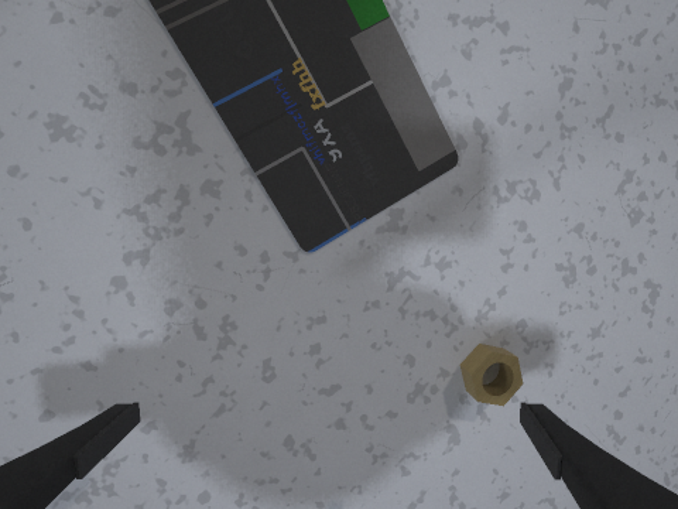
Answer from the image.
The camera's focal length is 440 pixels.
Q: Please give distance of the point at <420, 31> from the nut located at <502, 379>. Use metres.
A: approx. 0.108 m
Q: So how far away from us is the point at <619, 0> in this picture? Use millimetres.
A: approx. 132 mm
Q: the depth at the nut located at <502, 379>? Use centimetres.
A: approx. 13.7 cm
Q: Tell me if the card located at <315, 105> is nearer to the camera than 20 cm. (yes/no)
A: yes
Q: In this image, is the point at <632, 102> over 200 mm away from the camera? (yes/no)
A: no
